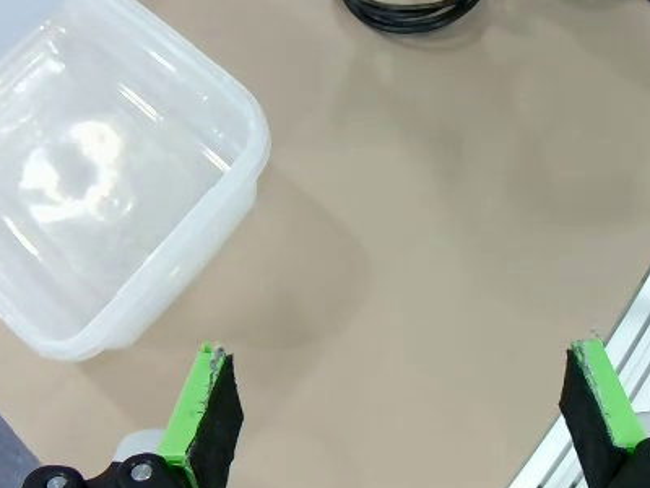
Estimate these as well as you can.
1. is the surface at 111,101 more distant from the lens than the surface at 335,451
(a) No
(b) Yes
(b)
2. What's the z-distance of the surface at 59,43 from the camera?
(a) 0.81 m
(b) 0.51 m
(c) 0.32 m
(b)
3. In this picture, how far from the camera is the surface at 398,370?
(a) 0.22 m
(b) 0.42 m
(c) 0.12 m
(b)
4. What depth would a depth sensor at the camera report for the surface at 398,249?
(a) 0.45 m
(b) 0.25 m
(a)
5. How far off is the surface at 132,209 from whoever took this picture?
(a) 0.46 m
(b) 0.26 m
(a)
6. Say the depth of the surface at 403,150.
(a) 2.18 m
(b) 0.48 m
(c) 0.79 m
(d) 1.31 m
(b)
